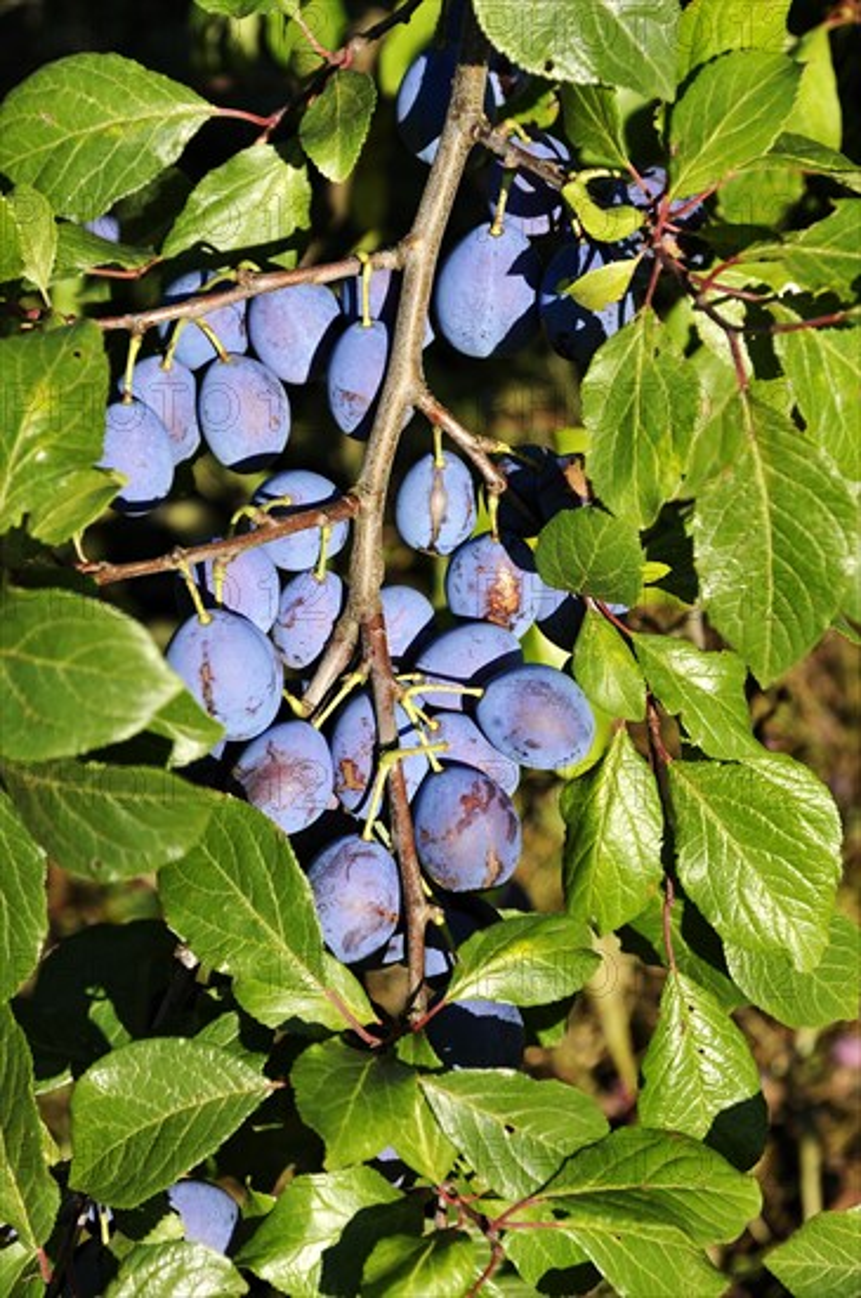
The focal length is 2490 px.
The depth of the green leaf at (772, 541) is 54.8 cm.
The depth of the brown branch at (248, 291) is 58.1 cm.
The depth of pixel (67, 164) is 61.5 cm.
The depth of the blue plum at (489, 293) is 61.5 cm.
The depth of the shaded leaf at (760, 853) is 58.1 cm.
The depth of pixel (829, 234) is 54.7 cm.
